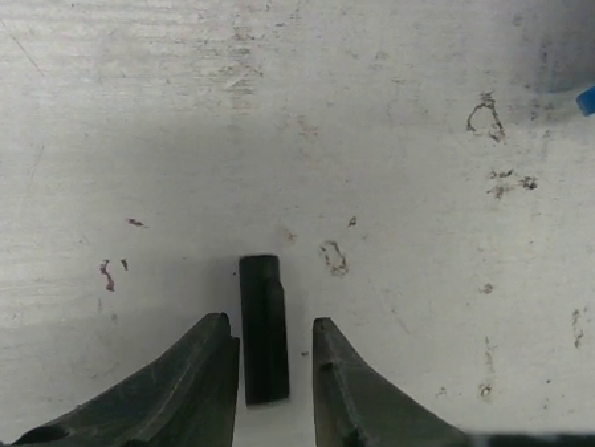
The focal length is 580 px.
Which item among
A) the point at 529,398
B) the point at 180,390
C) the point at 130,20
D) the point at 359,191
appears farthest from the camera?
the point at 529,398

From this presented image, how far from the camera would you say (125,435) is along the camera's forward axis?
7.0cm

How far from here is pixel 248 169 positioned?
0.155 m

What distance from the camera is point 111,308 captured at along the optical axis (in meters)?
0.153

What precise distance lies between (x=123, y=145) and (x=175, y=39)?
0.029 m

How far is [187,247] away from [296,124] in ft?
0.145

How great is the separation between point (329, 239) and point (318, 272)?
10mm

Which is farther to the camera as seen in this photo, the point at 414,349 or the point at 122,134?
the point at 414,349

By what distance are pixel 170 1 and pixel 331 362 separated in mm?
96

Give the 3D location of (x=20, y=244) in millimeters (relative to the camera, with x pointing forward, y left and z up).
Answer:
(145, 71, -5)

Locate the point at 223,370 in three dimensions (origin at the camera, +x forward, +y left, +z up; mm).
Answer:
(123, 16, -32)

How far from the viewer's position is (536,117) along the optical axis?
0.564 feet

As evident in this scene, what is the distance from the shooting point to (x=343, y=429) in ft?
0.250

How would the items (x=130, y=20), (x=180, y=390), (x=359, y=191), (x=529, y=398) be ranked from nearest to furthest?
(x=180, y=390)
(x=130, y=20)
(x=359, y=191)
(x=529, y=398)

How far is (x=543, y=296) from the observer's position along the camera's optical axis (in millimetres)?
184

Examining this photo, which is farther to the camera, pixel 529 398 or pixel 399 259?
pixel 529 398

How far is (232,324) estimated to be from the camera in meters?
0.161

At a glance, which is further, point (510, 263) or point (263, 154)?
point (510, 263)

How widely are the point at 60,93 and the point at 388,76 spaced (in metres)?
0.085

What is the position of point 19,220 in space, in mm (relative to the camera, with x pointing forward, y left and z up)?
(144, 70, 1)

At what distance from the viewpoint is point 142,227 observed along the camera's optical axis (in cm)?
15.1

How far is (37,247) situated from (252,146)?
0.061 meters

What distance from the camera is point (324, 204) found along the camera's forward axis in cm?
16.2
